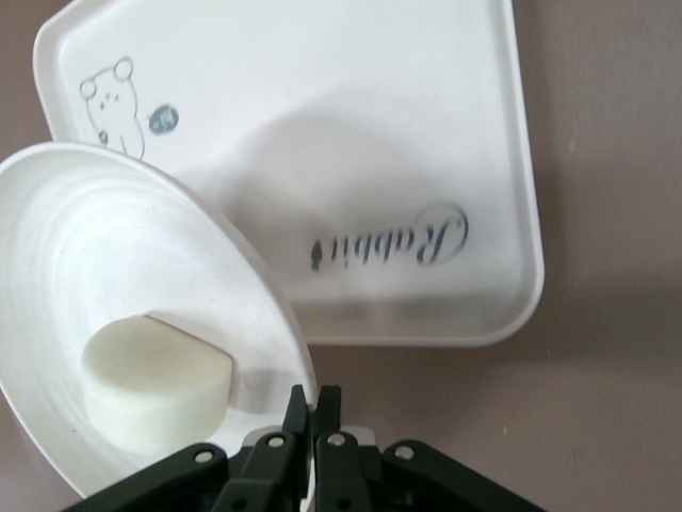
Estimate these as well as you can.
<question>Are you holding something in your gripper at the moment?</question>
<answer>Yes, by its rim.</answer>
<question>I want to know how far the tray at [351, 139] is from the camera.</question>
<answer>201mm</answer>
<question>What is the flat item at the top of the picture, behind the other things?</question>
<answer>It is a white rectangular tray with rounded corners, printed with a cartoon animal and some lettering.</answer>
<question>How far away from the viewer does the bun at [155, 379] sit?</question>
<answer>162mm</answer>
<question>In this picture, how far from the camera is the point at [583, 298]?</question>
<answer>171mm</answer>
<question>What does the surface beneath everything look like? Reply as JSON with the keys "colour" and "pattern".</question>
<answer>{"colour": "brown", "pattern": "plain"}</answer>
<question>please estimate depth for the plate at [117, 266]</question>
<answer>194mm</answer>
